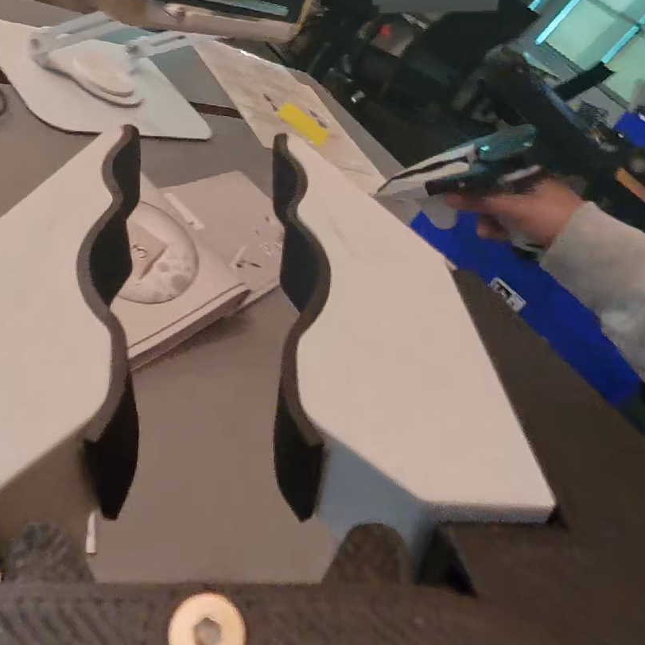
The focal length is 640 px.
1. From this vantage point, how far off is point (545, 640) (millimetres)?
60 mm.
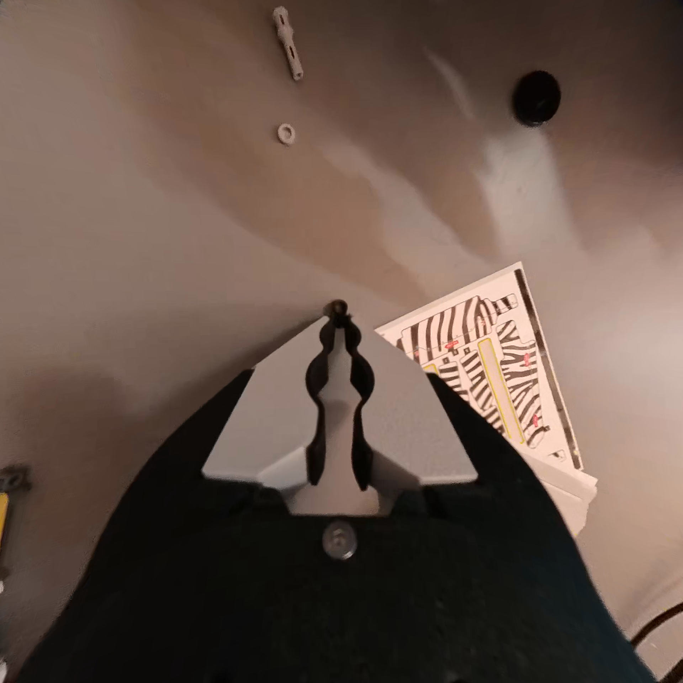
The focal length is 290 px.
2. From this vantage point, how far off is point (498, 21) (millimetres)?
140 mm.
